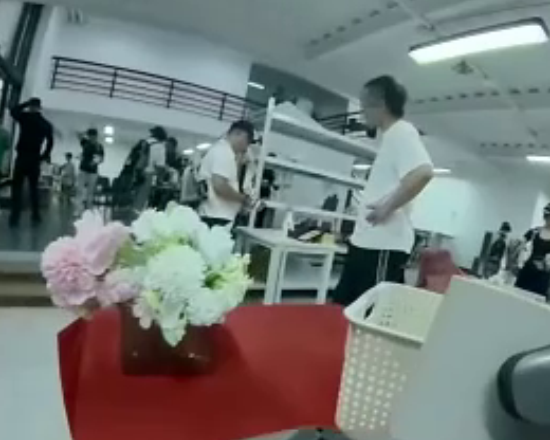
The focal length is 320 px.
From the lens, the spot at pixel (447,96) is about 148.5 inches away.
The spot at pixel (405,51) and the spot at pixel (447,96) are 46.1 inches apart.
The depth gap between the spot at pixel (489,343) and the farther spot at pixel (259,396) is 10.5 inches.
